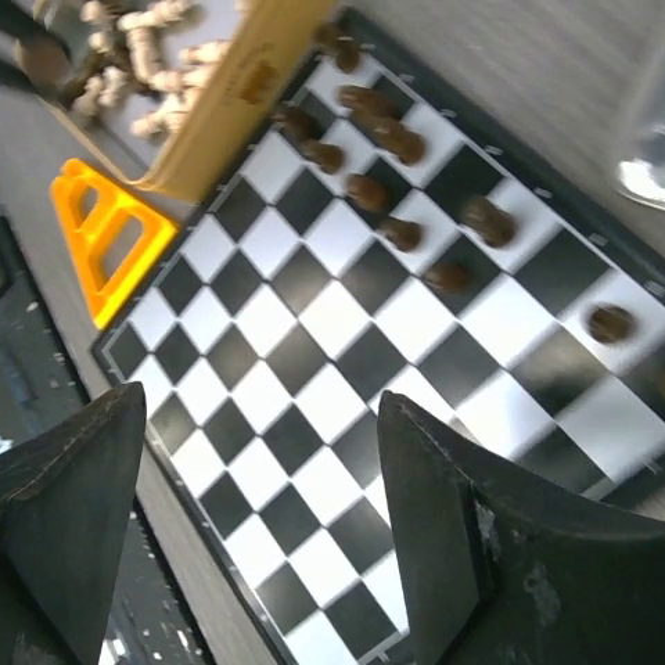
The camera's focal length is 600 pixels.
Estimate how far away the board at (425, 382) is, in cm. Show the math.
Actual span: about 28.2 cm
Edges: (246, 603), (579, 192)
Span in the image = sqrt((579 - 246)^2 + (603 - 192)^2) = 529 px
Depth = focal length * actual span / span in the image = 600 * 28.2 / 529 = 32.0 cm
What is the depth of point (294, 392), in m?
0.339
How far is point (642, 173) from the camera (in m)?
0.264
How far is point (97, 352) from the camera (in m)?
0.430
